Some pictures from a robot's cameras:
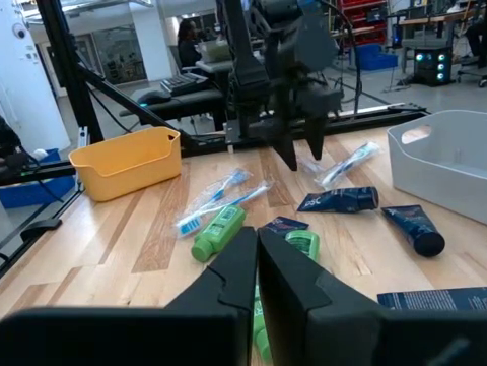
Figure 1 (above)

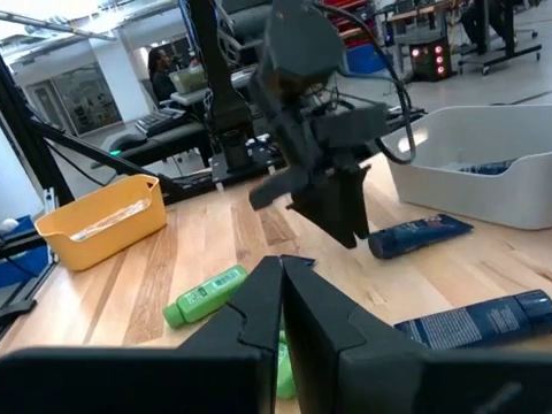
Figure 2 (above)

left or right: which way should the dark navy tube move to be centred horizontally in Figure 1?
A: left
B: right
A
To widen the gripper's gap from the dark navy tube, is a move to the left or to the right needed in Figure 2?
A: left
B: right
A
